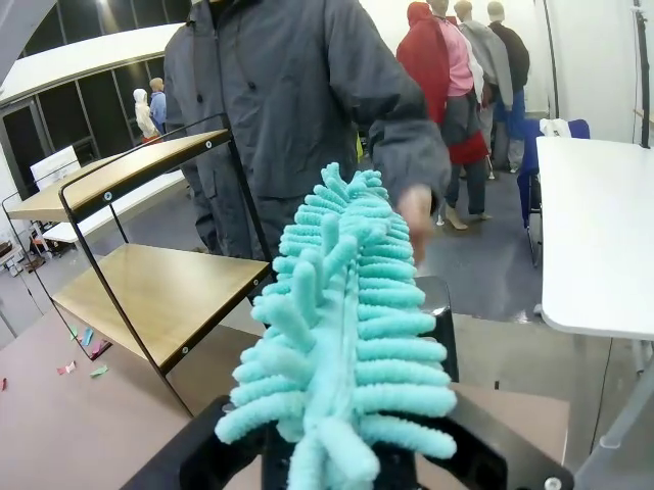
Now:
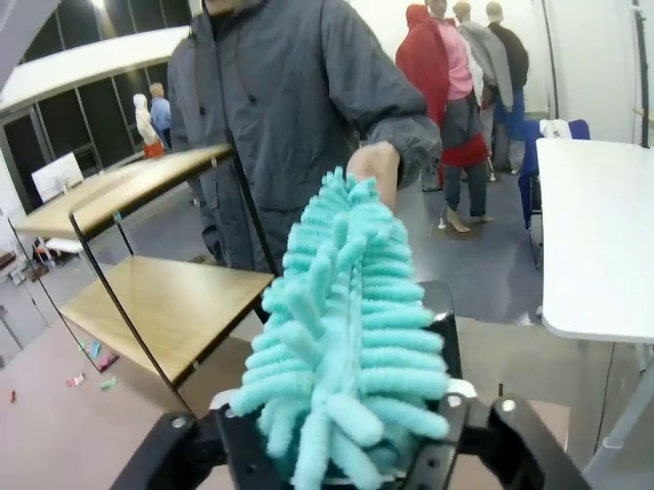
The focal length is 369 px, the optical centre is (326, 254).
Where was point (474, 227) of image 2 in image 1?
[473, 224]
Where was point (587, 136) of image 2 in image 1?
[587, 135]
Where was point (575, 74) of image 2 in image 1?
[576, 74]
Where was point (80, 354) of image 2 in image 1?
[72, 342]
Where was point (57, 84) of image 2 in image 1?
[57, 76]
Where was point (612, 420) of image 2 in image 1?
[609, 420]
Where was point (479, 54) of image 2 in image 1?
[480, 53]
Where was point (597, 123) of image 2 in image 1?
[597, 122]
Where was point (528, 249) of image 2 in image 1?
[527, 248]
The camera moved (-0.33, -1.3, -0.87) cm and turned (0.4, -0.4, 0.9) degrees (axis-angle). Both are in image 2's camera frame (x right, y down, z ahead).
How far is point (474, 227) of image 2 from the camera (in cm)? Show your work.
Match in image 1: (473, 224)
Lens distortion: too large to triangulate
Depth ≈ 244.8 cm
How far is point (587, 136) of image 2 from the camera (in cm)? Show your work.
Match in image 1: (587, 135)
Lens distortion: too large to triangulate
Depth ≈ 175.5 cm
